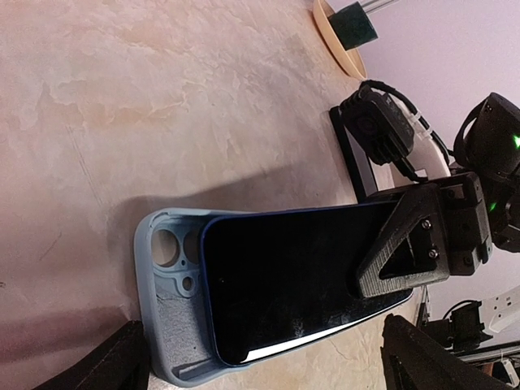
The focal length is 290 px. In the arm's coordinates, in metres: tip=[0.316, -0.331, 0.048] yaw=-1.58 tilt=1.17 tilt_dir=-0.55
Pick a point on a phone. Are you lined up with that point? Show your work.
Phone: pixel (279, 270)
Spot straight below the gripper: (212, 335)
Gap right in the image ≈ 0.025 m
Gap up in the image ≈ 0.031 m
Image right, in the arm's axes = (cos(yaw), sin(yaw)) = (cos(-1.58), sin(-1.58)) = (-0.009, -1.000)
Image up, in the arm's axes = (-sin(yaw), cos(yaw)) = (1.000, -0.009)
Move = gap right × image right + gap up × image up = 0.025 × (-0.009, -1.000) + 0.031 × (1.000, -0.009) = (0.031, -0.025) m
Goal = tip + move = (0.316, -0.331) + (0.031, -0.025) = (0.347, -0.356) m
Distance to move = √(0.031² + (-0.025)²) = 0.040 m
Lined up (within 0.02 m)? 0.040 ≥ 0.02, so no
